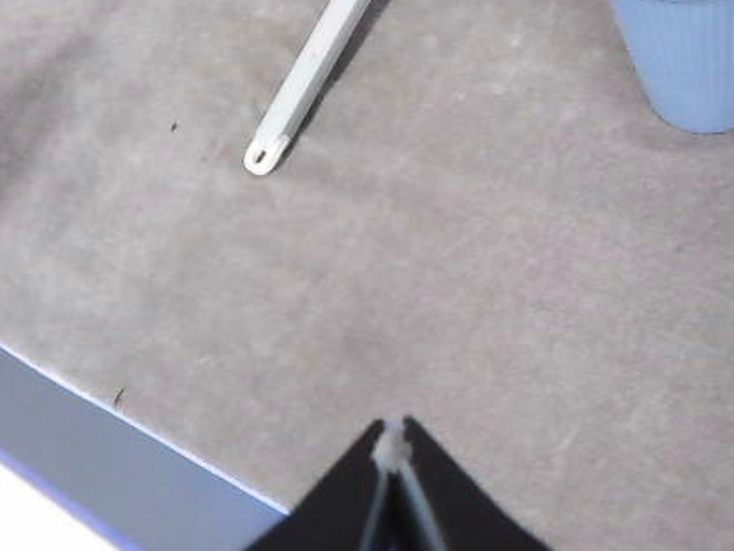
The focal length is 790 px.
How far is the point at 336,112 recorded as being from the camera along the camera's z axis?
0.420 metres

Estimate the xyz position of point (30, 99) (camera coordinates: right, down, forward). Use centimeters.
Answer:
(-21.4, -11.2, 51.9)

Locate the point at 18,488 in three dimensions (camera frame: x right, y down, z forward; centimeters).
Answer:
(-17.6, 10.8, 40.9)

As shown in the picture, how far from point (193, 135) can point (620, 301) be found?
256 mm

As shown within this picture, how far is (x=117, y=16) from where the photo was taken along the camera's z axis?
20.36 inches

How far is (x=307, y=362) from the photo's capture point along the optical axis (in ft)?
1.215

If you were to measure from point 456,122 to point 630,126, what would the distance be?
0.272 ft

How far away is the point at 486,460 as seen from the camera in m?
0.321

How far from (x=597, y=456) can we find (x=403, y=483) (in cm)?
21.8

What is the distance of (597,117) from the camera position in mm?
360

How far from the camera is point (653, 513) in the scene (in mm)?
290

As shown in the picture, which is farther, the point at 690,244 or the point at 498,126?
the point at 498,126

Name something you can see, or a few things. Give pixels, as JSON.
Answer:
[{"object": "grey strip", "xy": [48, 412]}]

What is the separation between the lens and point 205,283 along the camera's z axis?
16.17 inches

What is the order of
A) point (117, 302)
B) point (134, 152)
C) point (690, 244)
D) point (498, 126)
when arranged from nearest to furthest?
point (690, 244)
point (498, 126)
point (117, 302)
point (134, 152)

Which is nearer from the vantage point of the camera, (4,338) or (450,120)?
(450,120)

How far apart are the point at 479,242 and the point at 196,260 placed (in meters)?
0.152

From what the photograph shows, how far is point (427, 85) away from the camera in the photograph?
40.4 cm
